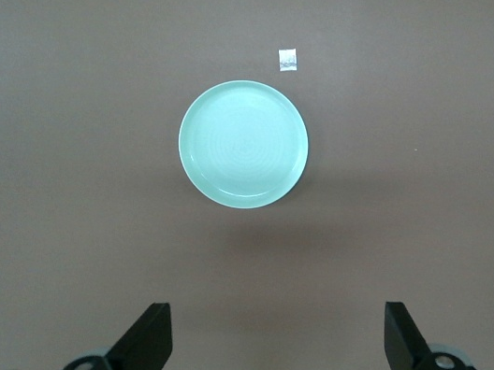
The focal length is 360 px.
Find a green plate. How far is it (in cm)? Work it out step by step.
Pixel: (243, 142)
Endpoints: (179, 144), (307, 144)
Size in pixels = 307 - 179 = 128 px
Physical size ≈ 18.3 cm
Depth = focal length × physical size / size in pixels = 360 × 18.3 / 128 = 51.5 cm
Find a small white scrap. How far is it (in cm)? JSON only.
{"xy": [286, 55], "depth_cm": 51.2}
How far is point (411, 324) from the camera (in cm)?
12.9
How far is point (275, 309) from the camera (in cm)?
58.6
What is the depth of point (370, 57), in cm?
51.7
